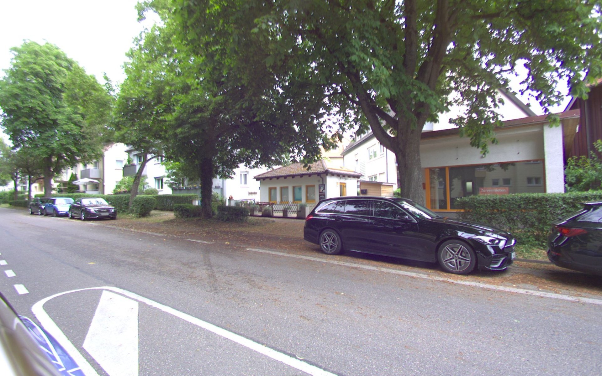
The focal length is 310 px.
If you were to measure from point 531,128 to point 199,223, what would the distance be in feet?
47.5

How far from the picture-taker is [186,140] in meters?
11.4

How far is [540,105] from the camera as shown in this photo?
7.15 m

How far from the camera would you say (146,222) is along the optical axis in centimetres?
1843

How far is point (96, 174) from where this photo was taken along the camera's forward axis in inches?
1664

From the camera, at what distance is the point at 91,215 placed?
734 inches

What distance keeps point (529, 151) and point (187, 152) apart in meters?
13.6

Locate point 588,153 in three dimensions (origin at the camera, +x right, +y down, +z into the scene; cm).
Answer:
(1235, -140, 1323)

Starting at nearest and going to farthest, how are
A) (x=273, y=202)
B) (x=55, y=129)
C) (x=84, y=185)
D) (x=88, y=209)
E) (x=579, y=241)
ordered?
(x=579, y=241) → (x=88, y=209) → (x=273, y=202) → (x=55, y=129) → (x=84, y=185)

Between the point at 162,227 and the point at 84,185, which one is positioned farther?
the point at 84,185

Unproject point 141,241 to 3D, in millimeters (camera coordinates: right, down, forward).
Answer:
(-5063, 1735, 10211)

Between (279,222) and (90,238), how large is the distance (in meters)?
8.22

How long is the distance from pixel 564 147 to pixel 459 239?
8.34 m

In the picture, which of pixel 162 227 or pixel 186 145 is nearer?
pixel 186 145

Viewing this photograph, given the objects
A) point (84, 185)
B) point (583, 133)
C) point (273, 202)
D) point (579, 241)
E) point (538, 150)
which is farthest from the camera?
point (84, 185)

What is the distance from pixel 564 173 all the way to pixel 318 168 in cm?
1308

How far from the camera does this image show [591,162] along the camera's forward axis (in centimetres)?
1303

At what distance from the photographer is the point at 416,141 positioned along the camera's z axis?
9.26 m

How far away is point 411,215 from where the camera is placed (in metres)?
6.64

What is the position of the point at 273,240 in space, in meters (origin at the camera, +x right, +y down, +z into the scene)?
(-0.76, 1.76, 10.65)

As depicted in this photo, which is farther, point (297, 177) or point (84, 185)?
point (84, 185)

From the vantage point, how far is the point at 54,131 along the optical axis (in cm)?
3041

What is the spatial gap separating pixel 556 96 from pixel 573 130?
6.00 meters
